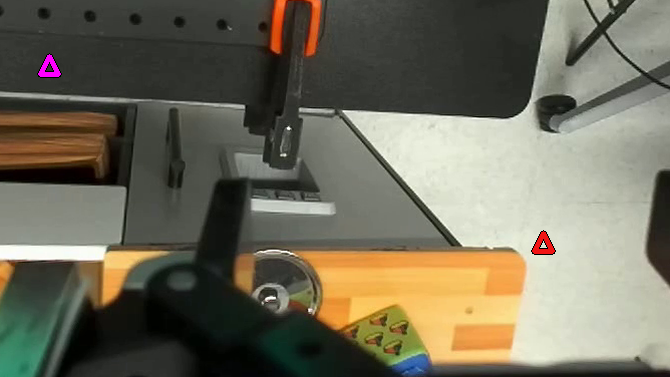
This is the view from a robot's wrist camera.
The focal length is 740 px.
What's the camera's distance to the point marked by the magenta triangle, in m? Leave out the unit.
0.433
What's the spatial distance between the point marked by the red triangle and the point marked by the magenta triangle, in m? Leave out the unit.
1.131
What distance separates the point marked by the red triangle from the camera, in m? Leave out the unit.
1.399
